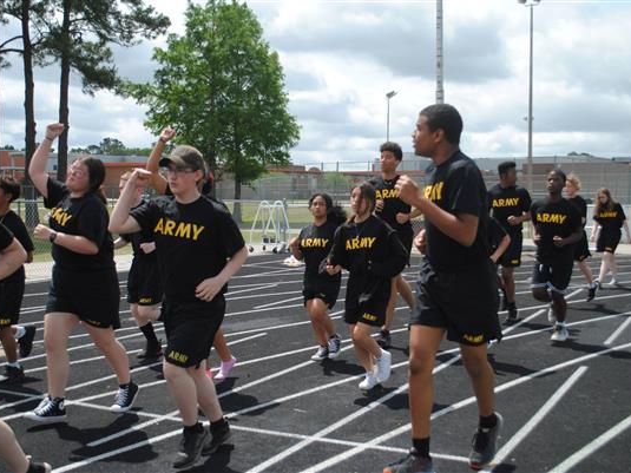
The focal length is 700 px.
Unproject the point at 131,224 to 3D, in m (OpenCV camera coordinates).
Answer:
(-1.12, -0.07, 4.23)

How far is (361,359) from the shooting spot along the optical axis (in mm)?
5918

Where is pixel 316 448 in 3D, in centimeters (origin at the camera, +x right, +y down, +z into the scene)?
(1, 138, 454)

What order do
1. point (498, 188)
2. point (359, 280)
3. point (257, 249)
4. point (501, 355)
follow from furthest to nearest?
point (257, 249) > point (498, 188) > point (501, 355) > point (359, 280)

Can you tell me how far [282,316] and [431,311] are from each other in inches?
224

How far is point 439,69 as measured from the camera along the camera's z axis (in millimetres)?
19298

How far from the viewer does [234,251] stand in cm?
427

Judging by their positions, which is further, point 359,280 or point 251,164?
point 251,164

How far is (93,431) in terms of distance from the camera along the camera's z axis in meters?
4.87

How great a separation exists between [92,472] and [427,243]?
242cm

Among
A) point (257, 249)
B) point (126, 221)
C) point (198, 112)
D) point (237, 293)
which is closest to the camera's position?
point (126, 221)

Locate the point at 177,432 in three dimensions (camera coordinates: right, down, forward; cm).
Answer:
(-96, 137, 486)

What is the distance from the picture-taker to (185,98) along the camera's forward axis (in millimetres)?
38161

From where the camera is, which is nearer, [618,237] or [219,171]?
[618,237]

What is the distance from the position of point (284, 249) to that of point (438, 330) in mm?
17108

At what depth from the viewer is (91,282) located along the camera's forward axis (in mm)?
5046

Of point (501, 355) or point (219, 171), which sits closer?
point (501, 355)

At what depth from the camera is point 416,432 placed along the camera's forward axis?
13.1 ft

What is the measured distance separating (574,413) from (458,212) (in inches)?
94.9

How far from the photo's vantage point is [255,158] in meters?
39.1

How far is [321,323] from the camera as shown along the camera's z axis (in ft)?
22.6

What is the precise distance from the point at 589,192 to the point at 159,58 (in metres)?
24.2

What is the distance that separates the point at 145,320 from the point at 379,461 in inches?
132
